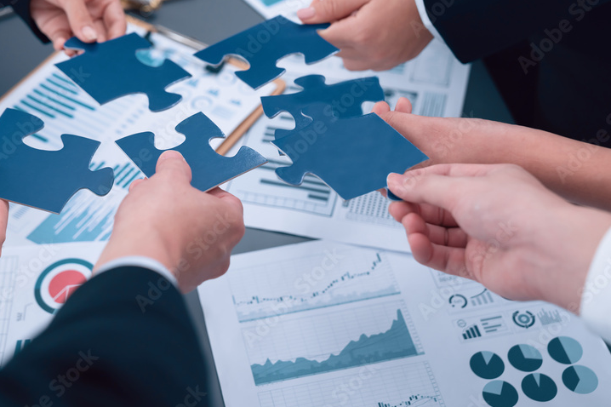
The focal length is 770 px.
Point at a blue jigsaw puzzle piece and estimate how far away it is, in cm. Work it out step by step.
Pixel: (193, 153)
Opposite edges: (117, 141), (263, 163)
Size in the image = sqrt((263 - 117)**2 + (163 - 141)**2) = 148 px
True size ~ 11.1 cm
Depth = focal length * true size / size in the image = 770 * 11.1 / 148 = 57.8 cm
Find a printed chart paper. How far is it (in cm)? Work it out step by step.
Pixel: (314, 195)
Opposite edges: (256, 227), (453, 57)
Size in the image = sqrt((453 - 256)**2 + (227 - 57)**2) = 260 px
True size ~ 21.9 cm
Depth = focal length * true size / size in the image = 770 * 21.9 / 260 = 64.9 cm
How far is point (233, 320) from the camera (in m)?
0.577
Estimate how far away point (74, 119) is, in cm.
70.1
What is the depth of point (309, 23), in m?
0.670
